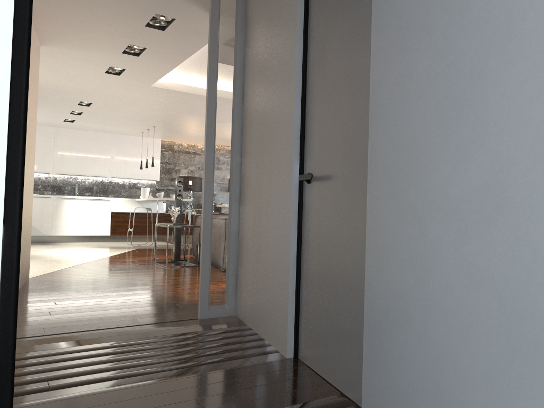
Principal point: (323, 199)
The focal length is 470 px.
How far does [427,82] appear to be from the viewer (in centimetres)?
119

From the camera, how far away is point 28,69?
92 cm

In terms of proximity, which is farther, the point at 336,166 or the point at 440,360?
the point at 336,166

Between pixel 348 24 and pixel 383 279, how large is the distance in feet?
4.23

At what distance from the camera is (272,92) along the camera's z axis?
114 inches

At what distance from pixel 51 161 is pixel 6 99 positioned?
422 inches

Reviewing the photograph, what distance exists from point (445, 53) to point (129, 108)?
26.1 feet

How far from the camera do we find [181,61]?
5444 millimetres

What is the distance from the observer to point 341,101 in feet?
7.06

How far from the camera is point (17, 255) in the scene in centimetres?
90

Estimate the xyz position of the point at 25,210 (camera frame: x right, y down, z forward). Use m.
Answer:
(-2.85, 0.10, 4.47)

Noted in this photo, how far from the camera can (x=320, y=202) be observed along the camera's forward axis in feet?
7.61

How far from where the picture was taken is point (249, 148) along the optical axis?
131 inches

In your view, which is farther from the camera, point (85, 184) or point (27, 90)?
point (85, 184)

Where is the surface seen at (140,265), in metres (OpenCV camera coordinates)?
(-2.51, 0.91, 6.41)

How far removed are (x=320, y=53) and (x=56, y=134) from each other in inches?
385

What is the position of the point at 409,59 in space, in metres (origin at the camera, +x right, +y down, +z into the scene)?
(0.23, -0.38, 1.27)

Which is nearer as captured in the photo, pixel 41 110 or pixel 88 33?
pixel 88 33

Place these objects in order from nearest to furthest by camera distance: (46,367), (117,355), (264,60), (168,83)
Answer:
(46,367) < (117,355) < (264,60) < (168,83)

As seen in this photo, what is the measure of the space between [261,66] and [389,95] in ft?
6.56

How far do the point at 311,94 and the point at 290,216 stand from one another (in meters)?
0.66

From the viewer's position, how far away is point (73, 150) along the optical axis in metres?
10.4

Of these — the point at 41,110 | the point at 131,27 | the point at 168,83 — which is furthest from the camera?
the point at 41,110
